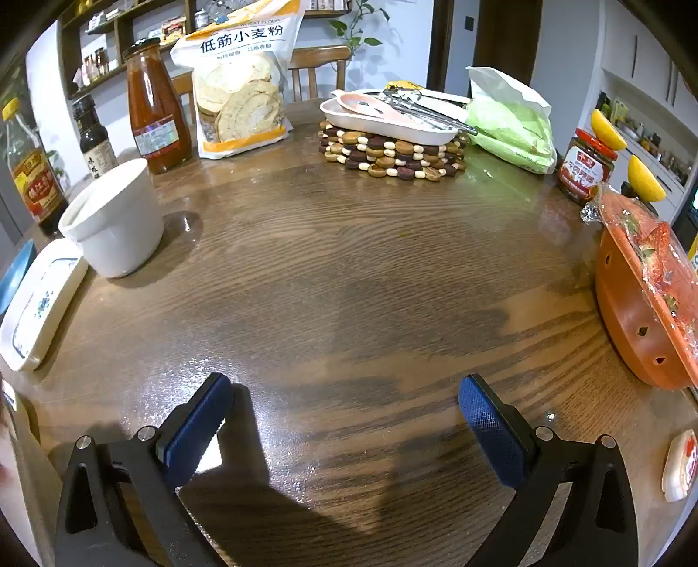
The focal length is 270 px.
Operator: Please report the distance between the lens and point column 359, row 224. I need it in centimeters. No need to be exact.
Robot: About 18 centimeters.
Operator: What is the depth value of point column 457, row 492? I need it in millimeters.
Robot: About 85 millimeters.
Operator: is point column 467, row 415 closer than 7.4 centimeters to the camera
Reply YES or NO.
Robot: NO.
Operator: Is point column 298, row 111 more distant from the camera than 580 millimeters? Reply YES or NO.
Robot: NO.
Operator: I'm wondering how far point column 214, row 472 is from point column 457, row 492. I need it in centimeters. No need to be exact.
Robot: About 10 centimeters.
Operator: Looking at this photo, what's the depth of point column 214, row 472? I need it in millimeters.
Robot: About 89 millimeters.
